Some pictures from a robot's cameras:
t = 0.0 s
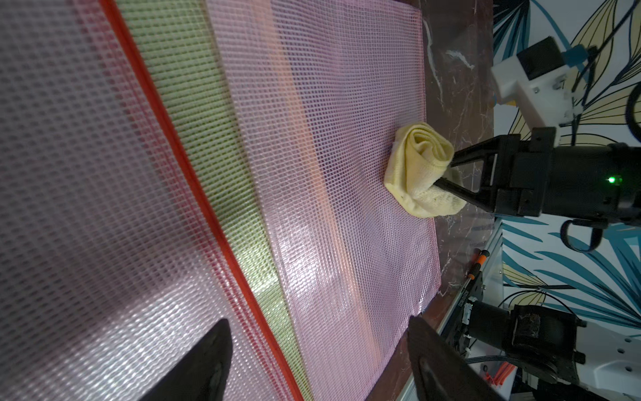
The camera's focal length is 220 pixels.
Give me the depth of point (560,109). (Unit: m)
0.194 m.

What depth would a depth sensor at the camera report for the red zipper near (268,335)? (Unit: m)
0.155 m.

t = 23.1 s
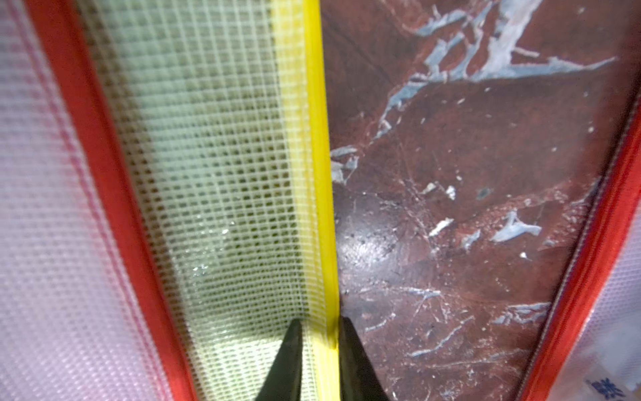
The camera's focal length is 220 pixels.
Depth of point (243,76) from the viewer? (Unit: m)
0.063 m.

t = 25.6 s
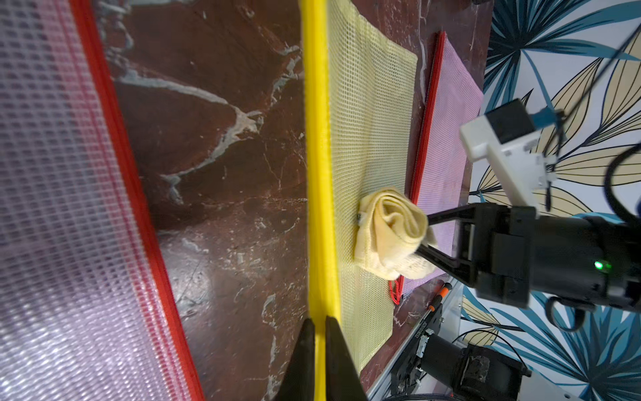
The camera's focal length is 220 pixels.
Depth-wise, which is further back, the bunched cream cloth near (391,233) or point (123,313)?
The bunched cream cloth near (391,233).

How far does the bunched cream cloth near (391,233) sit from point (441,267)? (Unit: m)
0.061 m.

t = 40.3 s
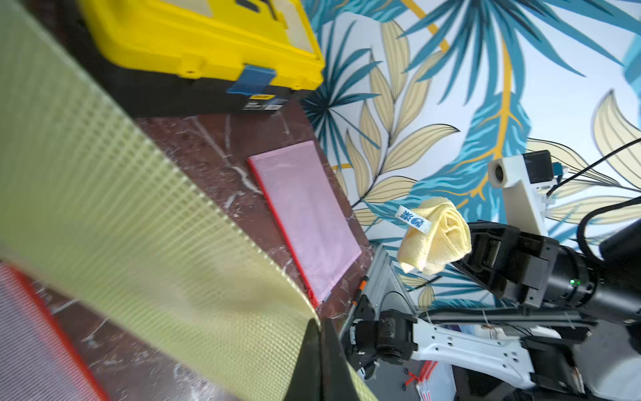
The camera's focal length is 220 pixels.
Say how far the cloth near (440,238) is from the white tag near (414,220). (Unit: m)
0.030 m.

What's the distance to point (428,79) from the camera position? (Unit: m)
0.540 m.

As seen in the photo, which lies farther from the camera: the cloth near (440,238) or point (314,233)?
Point (314,233).

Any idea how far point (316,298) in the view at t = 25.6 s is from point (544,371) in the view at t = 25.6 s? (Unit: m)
0.823 m.

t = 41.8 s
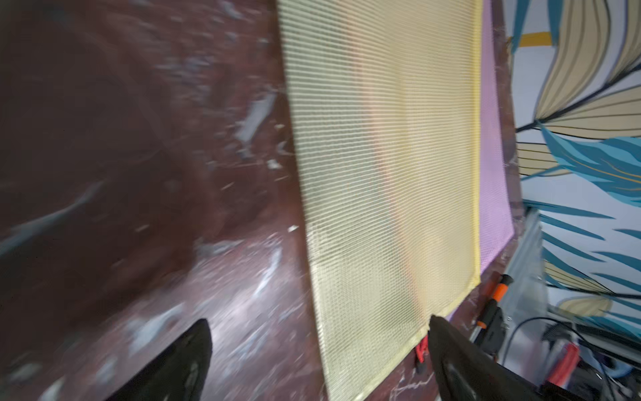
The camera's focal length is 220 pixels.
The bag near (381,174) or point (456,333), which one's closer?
Point (456,333).

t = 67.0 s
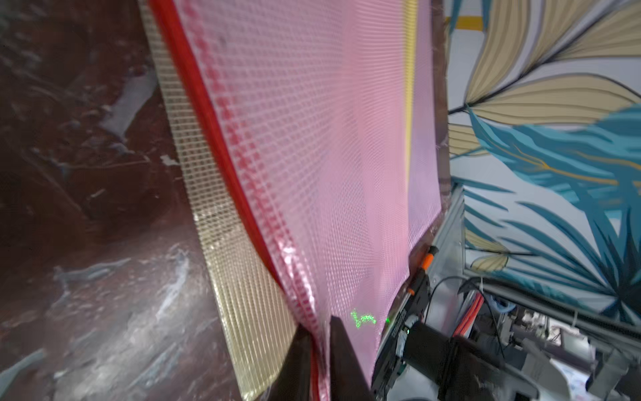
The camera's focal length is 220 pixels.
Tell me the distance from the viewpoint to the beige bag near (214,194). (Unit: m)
0.123 m.

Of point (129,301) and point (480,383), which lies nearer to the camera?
Point (129,301).

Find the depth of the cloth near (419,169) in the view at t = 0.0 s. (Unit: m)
0.215 m.

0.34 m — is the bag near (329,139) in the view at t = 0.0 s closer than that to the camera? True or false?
True.

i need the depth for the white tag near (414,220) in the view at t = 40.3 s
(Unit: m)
0.224 m.

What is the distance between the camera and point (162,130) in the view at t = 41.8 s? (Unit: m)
0.105 m.

